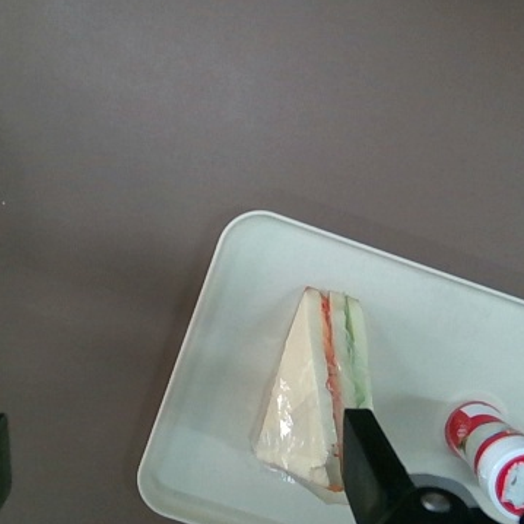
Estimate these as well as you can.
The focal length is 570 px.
> distance left right from fingers to the small red-and-white cup? Round it. Reply in plain English.
Maybe 21 cm right.
> Along the approach direction, how far must the gripper still advance to reach the small red-and-white cup? Round it. Reply in plain English.
20 cm in the pointing direction.
> Operator check: the cream tray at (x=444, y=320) left or right of TCP? Reply in plain English.
Right for the cream tray.
> Compute the distance from the fingertips to the wrapped sandwich. Round it. Reply in plain English.
Something like 26 cm.
> How far must I push the gripper forward so the fingertips line up with the cream tray? Round it. Reply in plain English.
About 29 cm.
> by how far is the small red-and-white cup above or below the gripper axis in the wrist cam image
Round it. Reply in plain English.
About 15 cm down.
